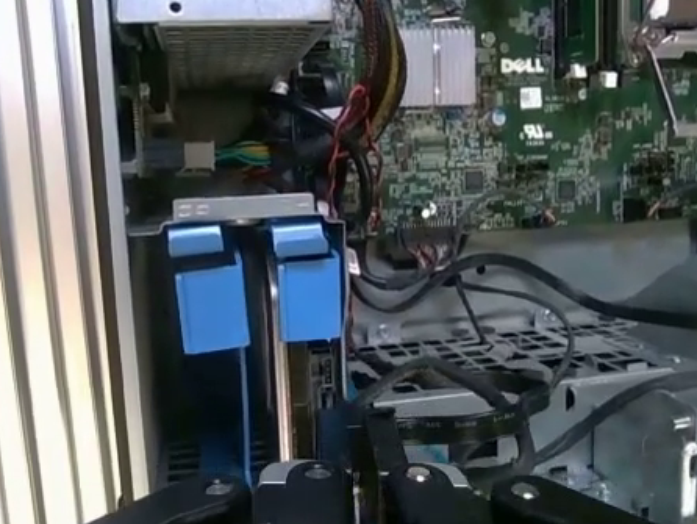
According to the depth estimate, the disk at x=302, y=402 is 208 mm from the camera.
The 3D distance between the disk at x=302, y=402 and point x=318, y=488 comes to 110 mm.
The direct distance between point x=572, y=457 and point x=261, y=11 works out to 245 mm.
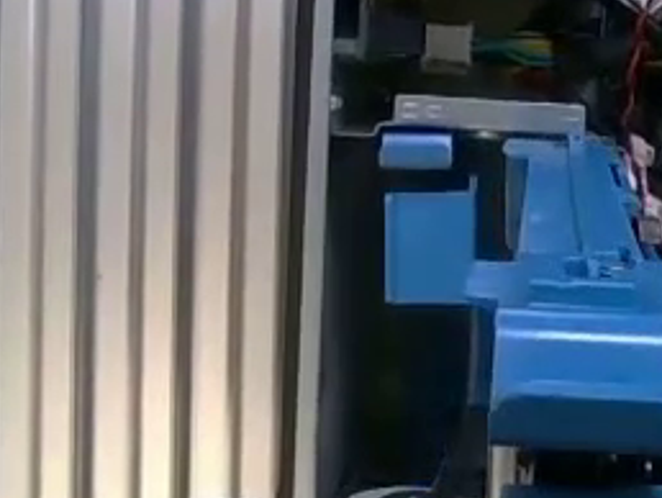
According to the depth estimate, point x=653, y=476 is 106 mm from the camera.
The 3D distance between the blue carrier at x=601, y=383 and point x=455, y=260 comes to 137 mm.
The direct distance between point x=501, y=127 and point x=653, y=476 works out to 136 mm.
